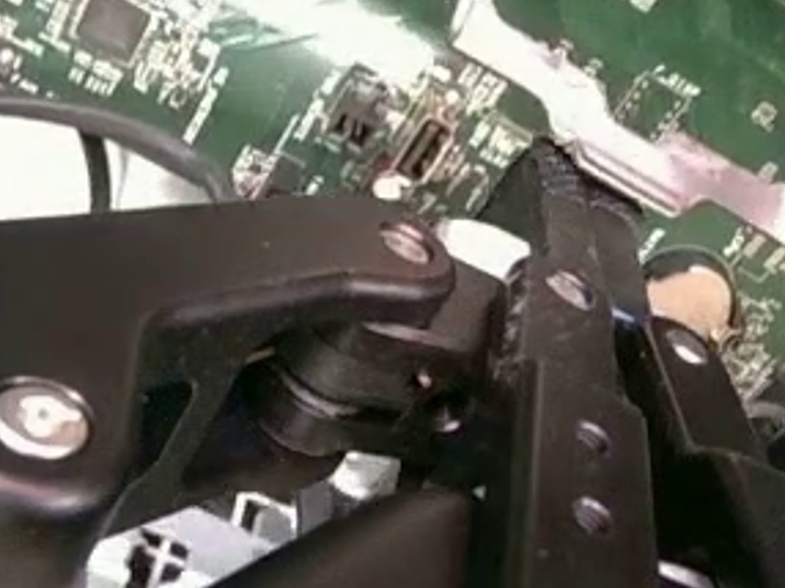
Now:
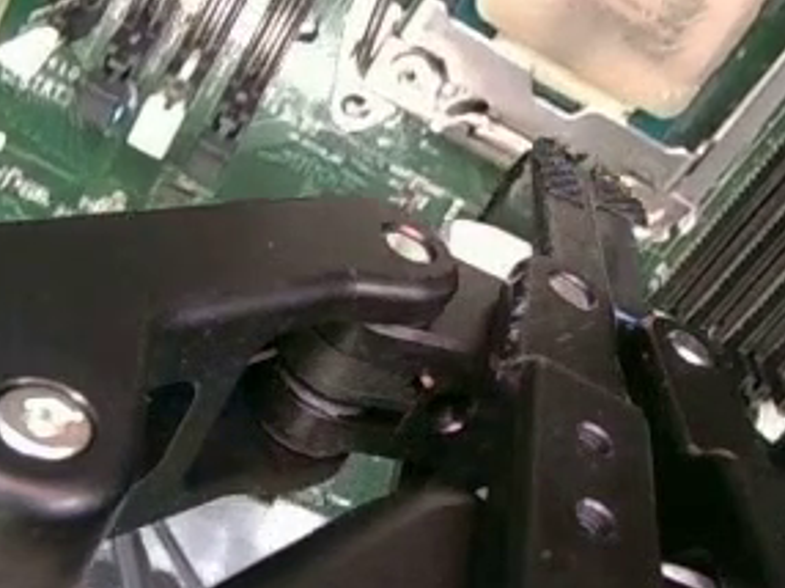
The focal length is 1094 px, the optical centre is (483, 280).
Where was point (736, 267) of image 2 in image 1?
out of view
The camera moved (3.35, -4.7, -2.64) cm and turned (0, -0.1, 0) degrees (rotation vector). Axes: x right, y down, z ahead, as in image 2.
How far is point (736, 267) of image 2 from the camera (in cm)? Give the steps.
Match in image 1: out of view, so can't triangulate
Depth ≈ 21.9 cm
